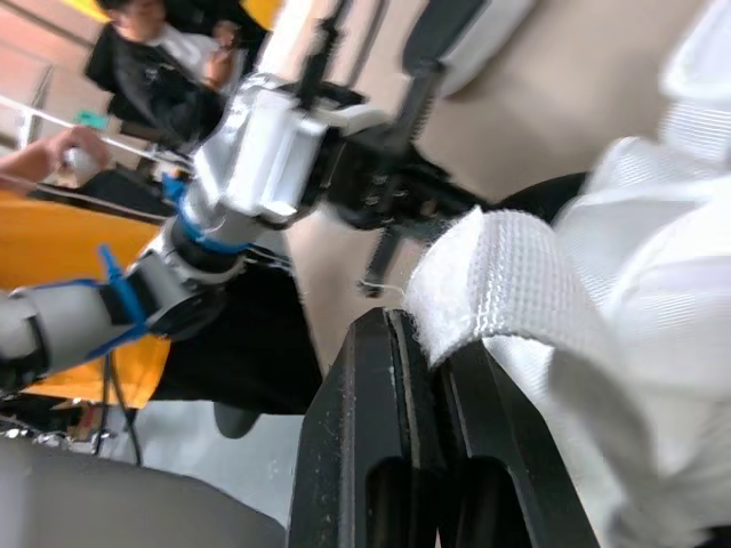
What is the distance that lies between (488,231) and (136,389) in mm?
773

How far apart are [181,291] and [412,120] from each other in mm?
240

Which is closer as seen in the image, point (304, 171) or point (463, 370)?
point (463, 370)

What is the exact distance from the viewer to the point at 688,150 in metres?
0.15

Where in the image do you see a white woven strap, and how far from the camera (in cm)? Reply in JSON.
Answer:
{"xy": [504, 267], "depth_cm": 6.5}

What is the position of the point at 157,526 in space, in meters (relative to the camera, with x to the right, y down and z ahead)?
(-0.119, 0.142, 0.252)

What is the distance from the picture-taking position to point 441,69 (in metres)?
0.18

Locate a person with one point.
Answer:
(171, 58)

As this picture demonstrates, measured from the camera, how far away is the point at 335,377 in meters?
0.07

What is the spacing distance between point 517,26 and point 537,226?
25.7cm

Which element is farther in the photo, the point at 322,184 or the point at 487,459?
the point at 322,184

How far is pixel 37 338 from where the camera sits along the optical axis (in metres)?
0.29

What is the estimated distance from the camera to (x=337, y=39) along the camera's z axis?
0.549ft

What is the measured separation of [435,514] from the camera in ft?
0.20

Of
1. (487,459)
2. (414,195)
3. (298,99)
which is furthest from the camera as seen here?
(414,195)

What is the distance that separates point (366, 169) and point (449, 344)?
13.9 centimetres

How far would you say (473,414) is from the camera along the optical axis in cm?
6.1

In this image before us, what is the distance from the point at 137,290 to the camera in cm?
34.0

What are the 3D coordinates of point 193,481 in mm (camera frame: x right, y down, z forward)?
(-119, 141, 305)
